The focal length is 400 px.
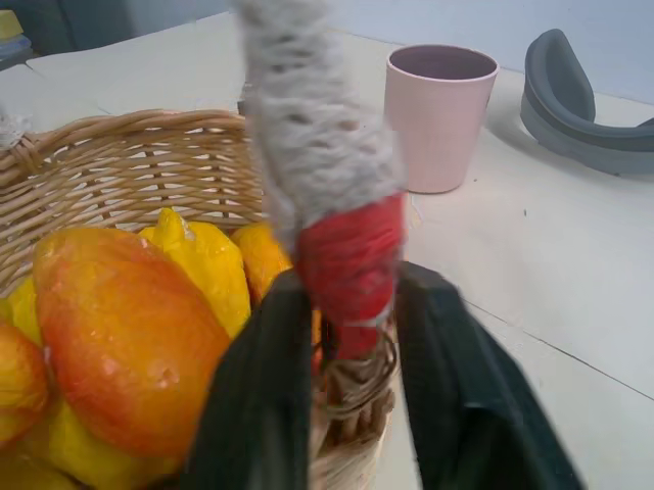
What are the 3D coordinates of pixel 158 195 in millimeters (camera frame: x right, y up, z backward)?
(-95, 29, -235)

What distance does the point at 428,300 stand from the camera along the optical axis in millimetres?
73

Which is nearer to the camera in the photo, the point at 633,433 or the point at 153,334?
the point at 153,334

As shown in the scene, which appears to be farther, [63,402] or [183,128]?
[183,128]

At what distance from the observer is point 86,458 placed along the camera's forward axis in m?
0.135

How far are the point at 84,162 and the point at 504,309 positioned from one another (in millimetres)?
260

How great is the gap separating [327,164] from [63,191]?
0.192m

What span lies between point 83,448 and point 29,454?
0.078 feet

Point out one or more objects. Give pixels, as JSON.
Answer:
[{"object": "red tie", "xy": [348, 266]}]

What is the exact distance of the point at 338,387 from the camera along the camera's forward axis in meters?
0.090

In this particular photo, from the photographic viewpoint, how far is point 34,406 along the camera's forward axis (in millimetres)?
132

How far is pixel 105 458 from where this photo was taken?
13.5 centimetres

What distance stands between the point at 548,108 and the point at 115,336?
1.364 ft

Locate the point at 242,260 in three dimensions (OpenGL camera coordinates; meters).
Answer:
(-0.040, -0.008, -0.205)

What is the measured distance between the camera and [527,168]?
38.2 centimetres

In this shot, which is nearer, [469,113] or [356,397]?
[356,397]

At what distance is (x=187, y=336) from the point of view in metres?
0.130

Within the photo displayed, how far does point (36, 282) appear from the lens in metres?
0.144
